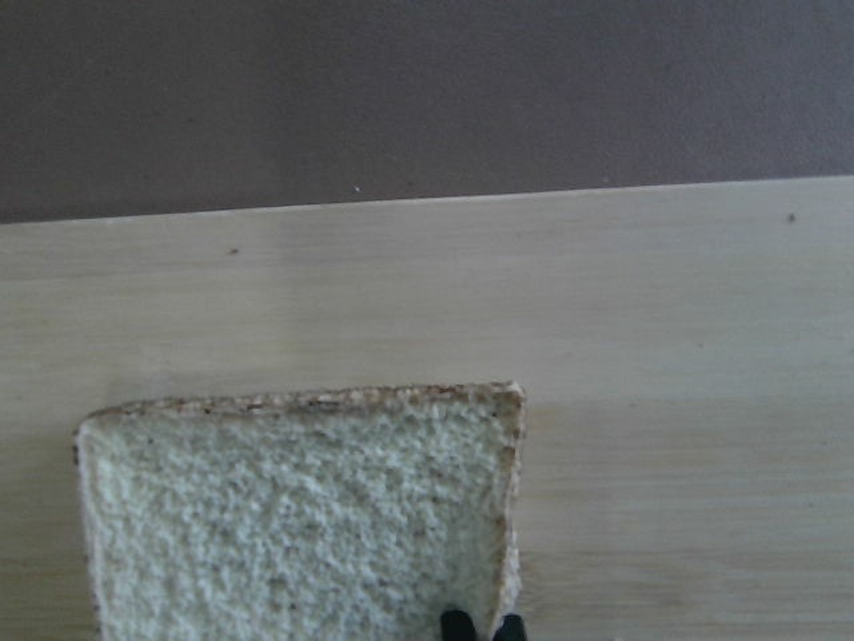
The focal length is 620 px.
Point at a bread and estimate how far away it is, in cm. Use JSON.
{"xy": [342, 514], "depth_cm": 14.4}
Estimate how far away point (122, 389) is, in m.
0.15
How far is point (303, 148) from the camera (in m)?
0.17
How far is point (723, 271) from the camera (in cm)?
14.9
